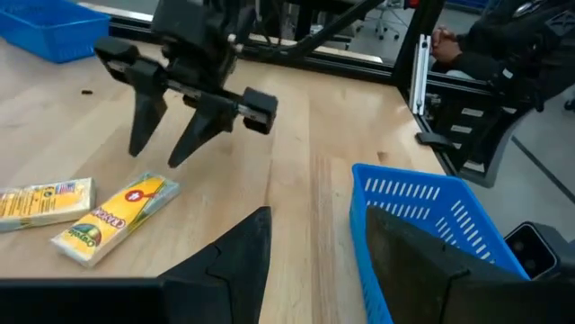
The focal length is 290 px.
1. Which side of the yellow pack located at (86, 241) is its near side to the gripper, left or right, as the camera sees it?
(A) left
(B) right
(B)
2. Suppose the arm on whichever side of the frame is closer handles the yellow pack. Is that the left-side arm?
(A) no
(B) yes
(B)
